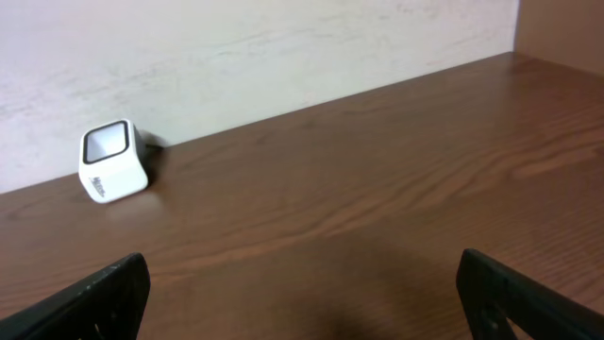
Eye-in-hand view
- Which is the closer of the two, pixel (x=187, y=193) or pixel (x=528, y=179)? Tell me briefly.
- Pixel (x=528, y=179).
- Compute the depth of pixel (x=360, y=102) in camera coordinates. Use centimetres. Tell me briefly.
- Close to 56.9 cm.
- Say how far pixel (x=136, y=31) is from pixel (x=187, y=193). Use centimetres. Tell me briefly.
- The distance is about 28.1 cm.
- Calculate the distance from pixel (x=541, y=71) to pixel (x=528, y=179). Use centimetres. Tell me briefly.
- 31.1 cm or so.
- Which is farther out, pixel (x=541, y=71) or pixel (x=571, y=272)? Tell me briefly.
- Pixel (x=541, y=71) sits farther back.
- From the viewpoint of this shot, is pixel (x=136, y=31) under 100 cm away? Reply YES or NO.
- YES
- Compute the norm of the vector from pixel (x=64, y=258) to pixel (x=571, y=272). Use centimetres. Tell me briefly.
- 53.2 cm
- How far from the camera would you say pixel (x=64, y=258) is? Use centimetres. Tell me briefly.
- Looks like 38.8 cm.
